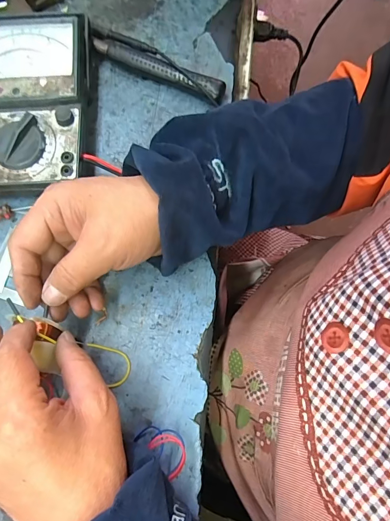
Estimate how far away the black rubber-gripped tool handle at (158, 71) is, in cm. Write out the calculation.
Edge pixels: (91, 34), (224, 96)
Real size ≈ 15.2 cm
Size in pixels = sqrt((224 - 91)^2 + (96 - 34)^2) = 147 px
Focal length ≈ 350 px
Distance = focal length * real size / size in pixels = 350 * 15.2 / 147 = 36.2 cm
